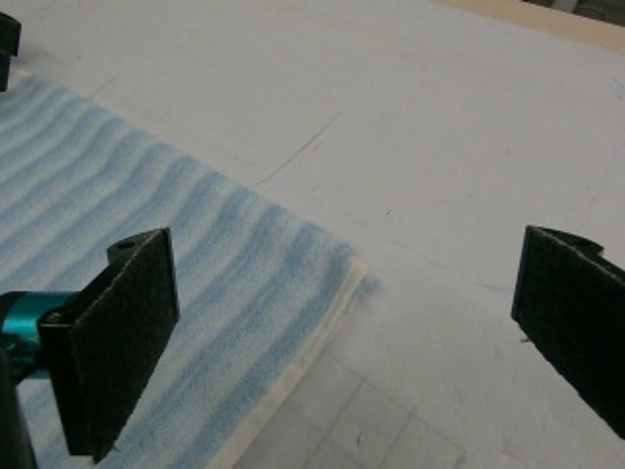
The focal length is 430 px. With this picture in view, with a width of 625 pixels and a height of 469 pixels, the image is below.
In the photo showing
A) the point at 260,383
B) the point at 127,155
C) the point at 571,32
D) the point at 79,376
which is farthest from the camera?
the point at 571,32

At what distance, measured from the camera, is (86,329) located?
2.57 inches

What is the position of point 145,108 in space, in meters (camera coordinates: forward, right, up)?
(0.253, -0.101, 0.076)

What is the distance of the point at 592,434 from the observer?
0.14m

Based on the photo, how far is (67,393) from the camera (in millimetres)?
64

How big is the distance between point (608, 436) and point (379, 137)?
16.0 centimetres

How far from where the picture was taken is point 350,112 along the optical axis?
0.797 ft

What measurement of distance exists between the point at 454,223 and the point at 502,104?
9.4 centimetres

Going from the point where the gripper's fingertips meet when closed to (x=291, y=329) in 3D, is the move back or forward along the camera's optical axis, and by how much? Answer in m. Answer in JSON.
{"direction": "forward", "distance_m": 0.054}

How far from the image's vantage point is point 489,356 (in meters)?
0.16

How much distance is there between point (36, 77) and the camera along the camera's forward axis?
27.9 cm

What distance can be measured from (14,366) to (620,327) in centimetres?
9.8

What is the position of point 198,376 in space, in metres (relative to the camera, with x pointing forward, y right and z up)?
(0.157, -0.043, -0.053)

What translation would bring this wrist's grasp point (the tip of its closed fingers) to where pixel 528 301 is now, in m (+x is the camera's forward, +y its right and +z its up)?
(-0.017, 0.043, -0.009)

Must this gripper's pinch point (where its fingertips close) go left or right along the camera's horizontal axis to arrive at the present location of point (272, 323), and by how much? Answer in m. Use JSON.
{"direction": "left", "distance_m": 0.022}

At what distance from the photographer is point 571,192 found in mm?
203

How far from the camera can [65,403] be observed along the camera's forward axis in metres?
0.07

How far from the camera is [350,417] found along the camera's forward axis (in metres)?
0.15

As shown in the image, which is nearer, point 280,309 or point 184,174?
point 280,309

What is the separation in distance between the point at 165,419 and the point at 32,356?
0.09m

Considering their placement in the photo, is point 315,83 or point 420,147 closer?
point 420,147

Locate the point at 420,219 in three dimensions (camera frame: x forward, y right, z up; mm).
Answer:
(196, 50, 7)

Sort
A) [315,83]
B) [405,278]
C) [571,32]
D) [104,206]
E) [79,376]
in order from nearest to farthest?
[79,376] < [405,278] < [104,206] < [315,83] < [571,32]

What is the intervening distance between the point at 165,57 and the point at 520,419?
0.29 m

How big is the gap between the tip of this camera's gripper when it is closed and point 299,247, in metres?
0.08

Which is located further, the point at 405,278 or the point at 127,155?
the point at 127,155
